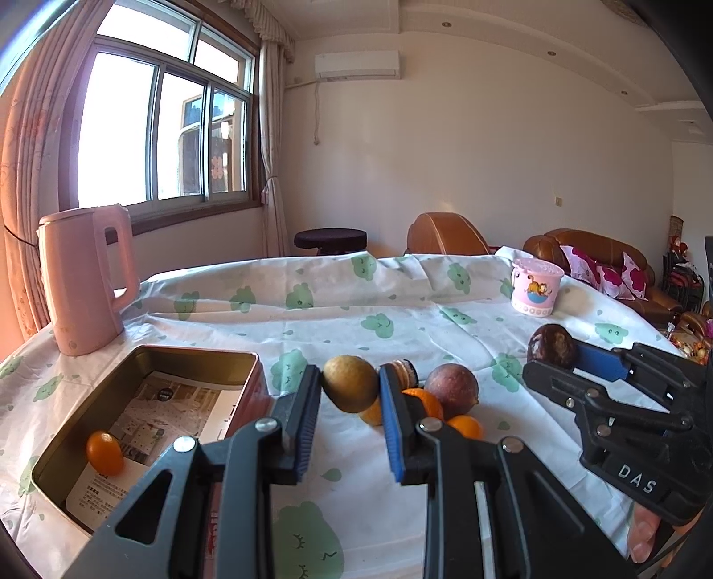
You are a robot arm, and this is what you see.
Of pixel (223, 232) and pixel (312, 103), the one in front from the camera's view is pixel (223, 232).
The direct distance between pixel (297, 152) and pixel (412, 295) works out to 7.9 feet.
Looking at pixel (257, 184) and pixel (468, 240), the one further back is pixel (257, 184).
The camera is separated from pixel (297, 152) by 7.5 feet.
